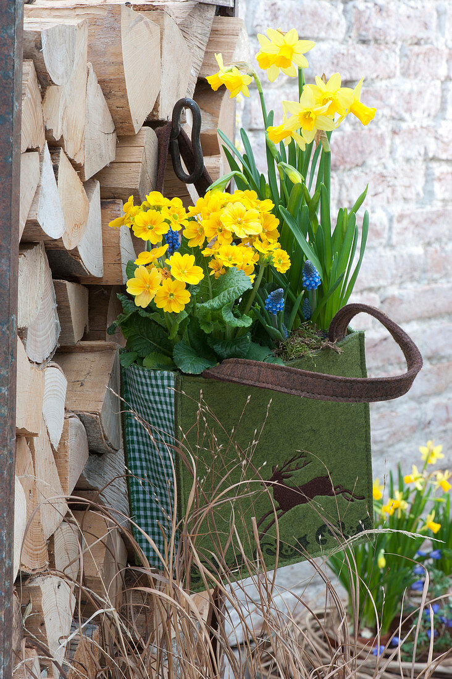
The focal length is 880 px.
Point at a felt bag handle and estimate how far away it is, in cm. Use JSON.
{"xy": [327, 381], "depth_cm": 92.2}
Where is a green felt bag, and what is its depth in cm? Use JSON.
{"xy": [273, 454], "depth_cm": 100.0}
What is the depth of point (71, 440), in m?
0.95
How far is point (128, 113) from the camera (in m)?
0.99
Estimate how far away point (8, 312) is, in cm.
71.2
